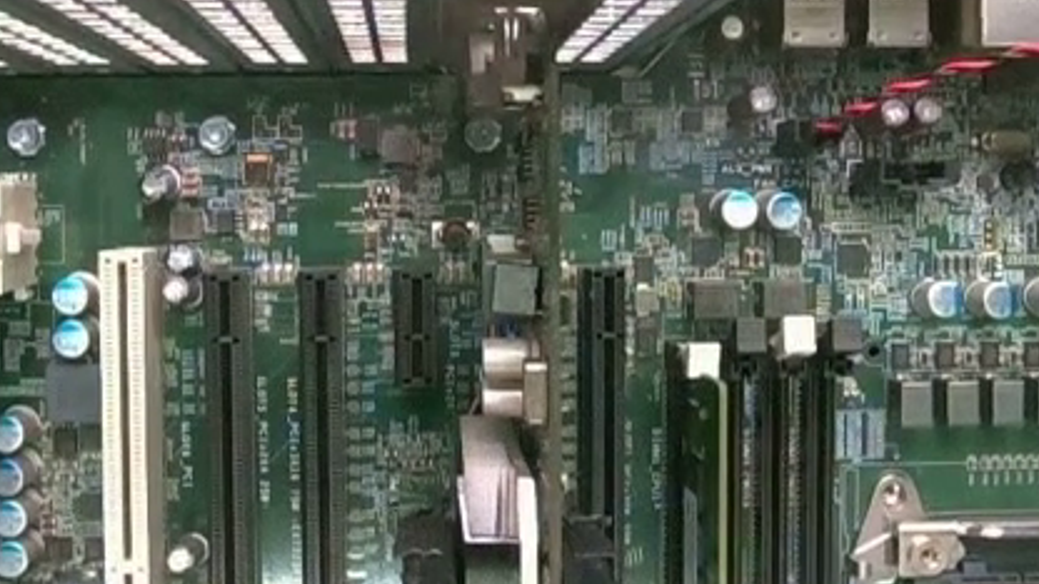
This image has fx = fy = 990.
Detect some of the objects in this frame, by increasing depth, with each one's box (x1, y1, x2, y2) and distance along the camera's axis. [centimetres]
black expansion slot: [574, 267, 627, 562]; 21.0 cm
silver cylindrical capacitor: [709, 190, 759, 232]; 21.1 cm
silver cylindrical capacitor: [964, 280, 1017, 322]; 21.2 cm
silver cylindrical capacitor: [754, 190, 804, 232]; 21.3 cm
silver cylindrical capacitor: [909, 280, 962, 319]; 21.3 cm

